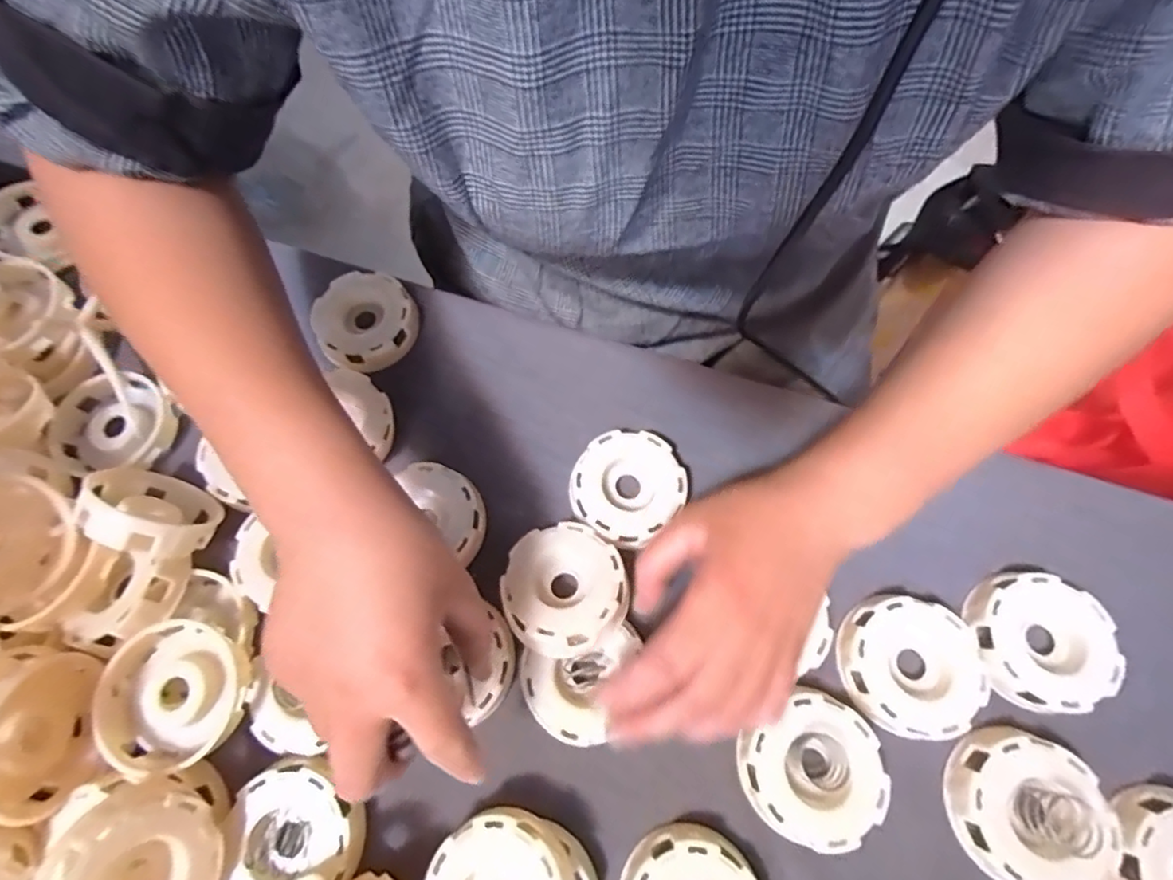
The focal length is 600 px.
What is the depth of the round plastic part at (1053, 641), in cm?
31.3
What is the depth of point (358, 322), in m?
0.390
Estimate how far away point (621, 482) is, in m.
0.341
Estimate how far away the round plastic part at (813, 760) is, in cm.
29.6
